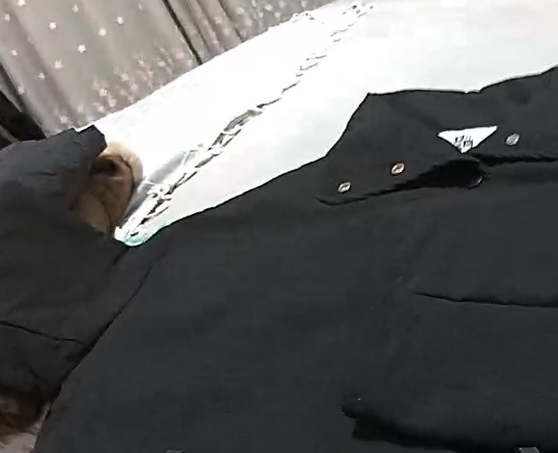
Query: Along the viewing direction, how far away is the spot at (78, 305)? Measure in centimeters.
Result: Looks like 37.2 cm.
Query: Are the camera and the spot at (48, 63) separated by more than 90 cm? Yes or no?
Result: Yes
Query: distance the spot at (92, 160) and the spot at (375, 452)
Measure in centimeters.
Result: I'd say 50.9 cm.
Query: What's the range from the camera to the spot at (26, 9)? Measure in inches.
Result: Approximately 70.7 in.
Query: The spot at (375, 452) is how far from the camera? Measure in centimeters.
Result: The camera is 19.3 cm from the spot at (375, 452).
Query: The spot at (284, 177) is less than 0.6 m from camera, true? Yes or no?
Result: Yes
